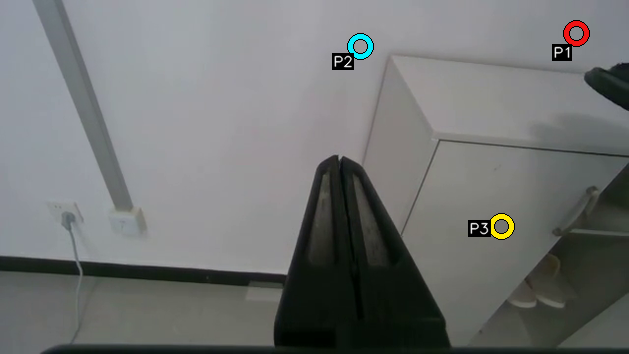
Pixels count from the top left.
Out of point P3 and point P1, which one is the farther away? Point P1 is the more distant one.
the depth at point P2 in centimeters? About 62.3cm.
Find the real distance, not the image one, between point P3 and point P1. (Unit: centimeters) 45.3cm or so.
